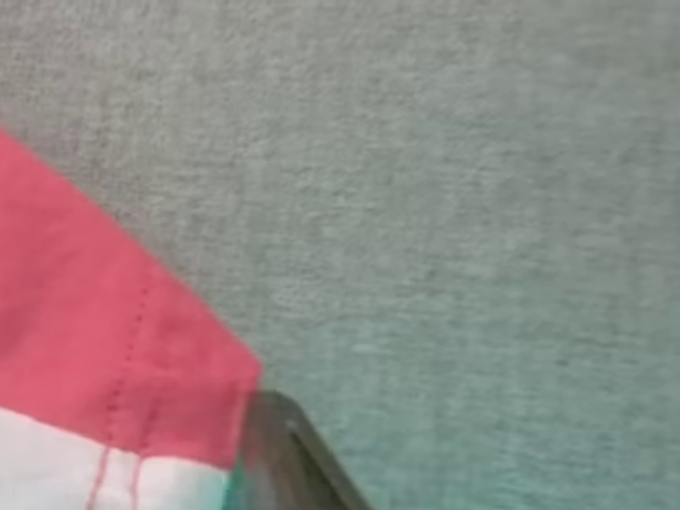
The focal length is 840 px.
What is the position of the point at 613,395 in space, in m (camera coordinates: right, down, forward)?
(0.037, 0.020, 0.132)

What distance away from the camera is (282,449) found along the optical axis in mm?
94

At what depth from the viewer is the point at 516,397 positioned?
5.18 inches

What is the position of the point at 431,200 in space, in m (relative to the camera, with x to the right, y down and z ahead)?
(0.013, -0.008, 0.141)

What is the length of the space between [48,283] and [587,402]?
77mm

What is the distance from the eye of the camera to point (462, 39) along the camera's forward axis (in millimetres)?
153

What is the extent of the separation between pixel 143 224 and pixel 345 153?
3.4cm

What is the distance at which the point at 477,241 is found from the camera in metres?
0.139

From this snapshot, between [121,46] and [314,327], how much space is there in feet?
0.207

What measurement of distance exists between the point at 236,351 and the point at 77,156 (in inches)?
2.05

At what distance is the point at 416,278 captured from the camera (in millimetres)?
137

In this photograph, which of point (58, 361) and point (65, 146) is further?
point (65, 146)

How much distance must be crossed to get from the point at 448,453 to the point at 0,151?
78mm

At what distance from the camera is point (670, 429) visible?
13.1 centimetres

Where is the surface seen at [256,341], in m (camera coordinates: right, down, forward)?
(-0.012, 0.013, 0.133)

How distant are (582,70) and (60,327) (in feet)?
0.299

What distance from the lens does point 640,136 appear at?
14.6 cm

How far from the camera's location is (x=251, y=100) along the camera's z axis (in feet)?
0.485

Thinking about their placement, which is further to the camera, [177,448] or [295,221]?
[295,221]

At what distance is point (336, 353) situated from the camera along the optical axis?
13.3 cm
